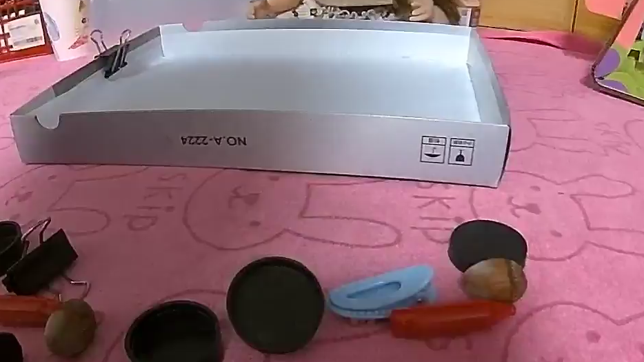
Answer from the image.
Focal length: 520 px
The longest visible dimension of the binder clip at 375,296 is 37 millimetres.
The binder clip at 375,296 measures 16 millimetres across.
The range from the camera to the black disc at 474,240 is 216 millimetres.
distance from the binder clip at 375,296 to the grey box at 405,101 is roughly 209 millimetres
From the viewpoint of this photo, the binder clip at 375,296 is 183 millimetres away.
The scene depth at the grey box at 405,101 is 351 millimetres.
